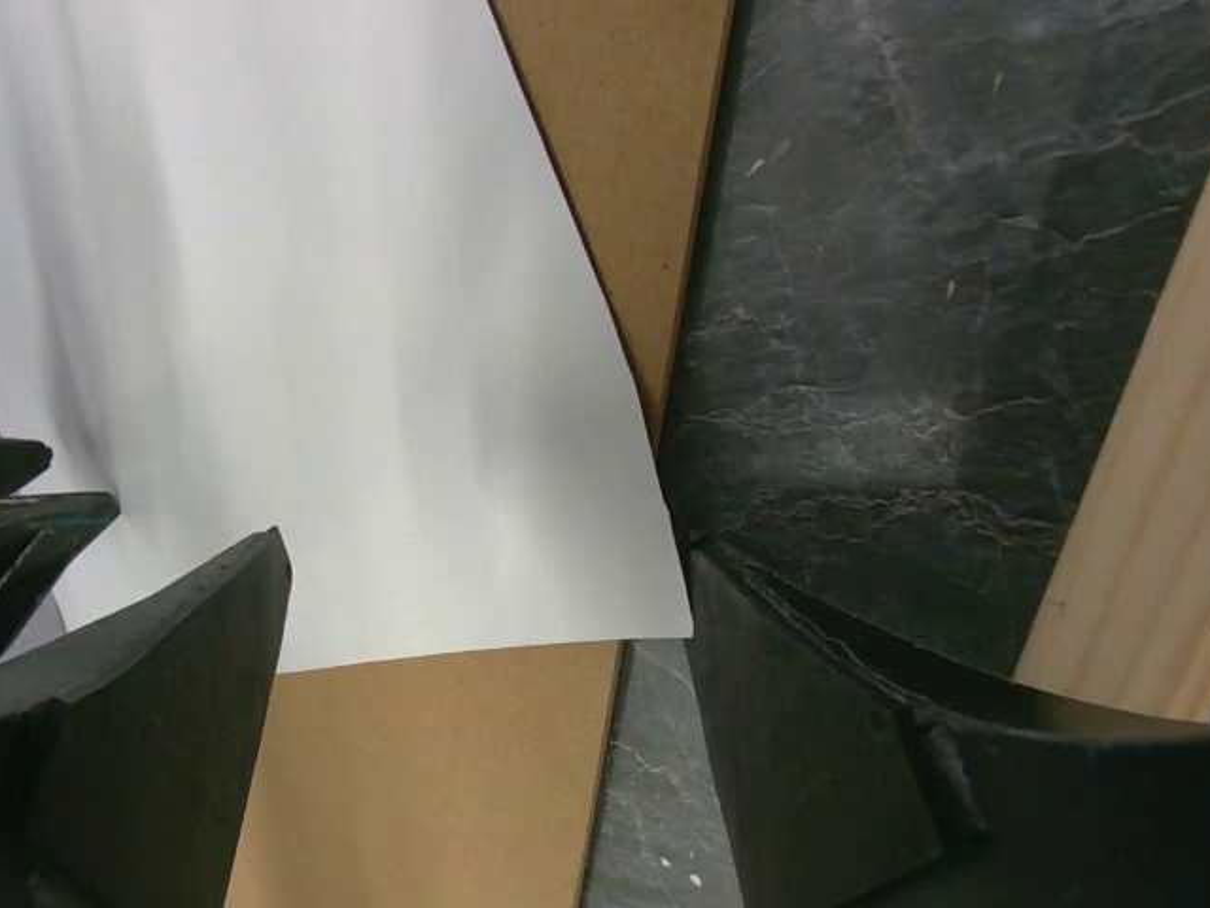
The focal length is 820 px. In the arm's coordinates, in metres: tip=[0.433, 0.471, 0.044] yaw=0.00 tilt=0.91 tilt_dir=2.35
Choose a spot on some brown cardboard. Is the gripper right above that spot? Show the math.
Brown cardboard: at (430, 755)
Going straight down, the gripper lands at: (567, 511)
Error right in the picture ≈ -0.049 m
Error up in the picture ≈ -0.086 m
Picture right, in the arm's axes = (cos(yaw), sin(yaw)) = (cos(0.00), sin(0.00)) = (1.000, 0.000)
Picture up, in the arm's axes = (-sin(yaw), cos(yaw)) = (0.000, 1.000)
Move = error right × picture right + error up × picture up = -0.049 × (1.000, 0.000) + (-0.086) × (0.000, 1.000) = (-0.049, -0.086) m
Target = tip + move = (0.433, 0.471) + (-0.049, -0.086) = (0.384, 0.385) m
Distance to move = √((-0.049)² + (-0.086)²) = 0.099 m
Lined up (within 0.02 m)? 0.099 ≥ 0.02, so no
